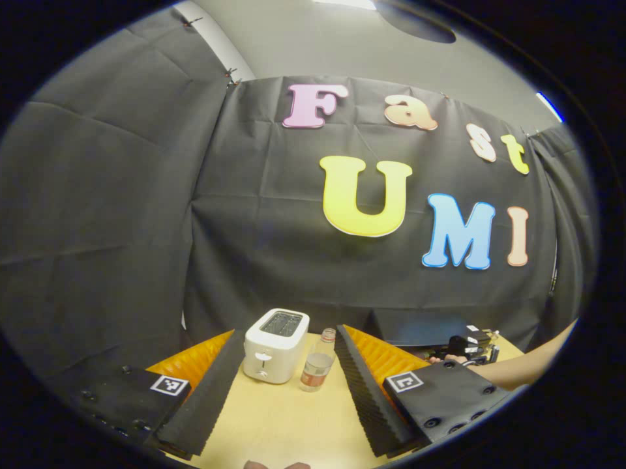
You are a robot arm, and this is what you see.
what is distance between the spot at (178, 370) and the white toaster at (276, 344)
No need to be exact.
Roughly 41 cm.
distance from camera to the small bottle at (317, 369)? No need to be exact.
Roughly 39 cm.
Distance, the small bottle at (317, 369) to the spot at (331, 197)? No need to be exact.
Roughly 64 cm.
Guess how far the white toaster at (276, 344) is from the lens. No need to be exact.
Roughly 42 cm.
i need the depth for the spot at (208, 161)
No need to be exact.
Roughly 77 cm.
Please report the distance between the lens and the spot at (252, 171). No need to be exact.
Roughly 79 cm.
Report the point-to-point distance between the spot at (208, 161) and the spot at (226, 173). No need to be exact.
Roughly 12 cm.
